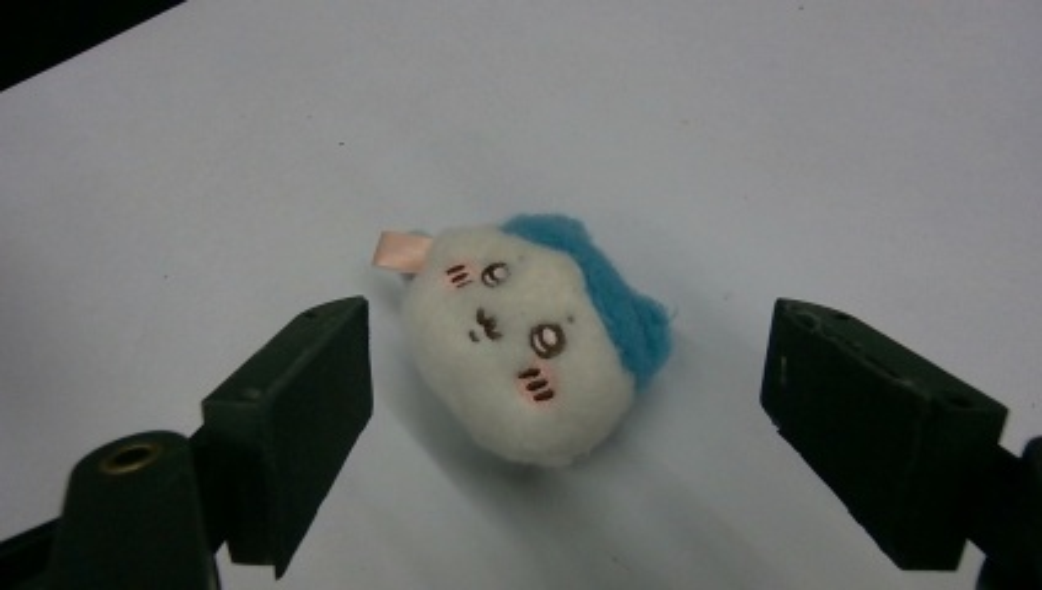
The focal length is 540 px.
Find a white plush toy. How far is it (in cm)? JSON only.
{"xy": [529, 357], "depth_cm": 11.2}
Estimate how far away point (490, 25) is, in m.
0.218
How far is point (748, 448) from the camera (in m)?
0.134
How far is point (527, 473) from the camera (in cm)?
13.3
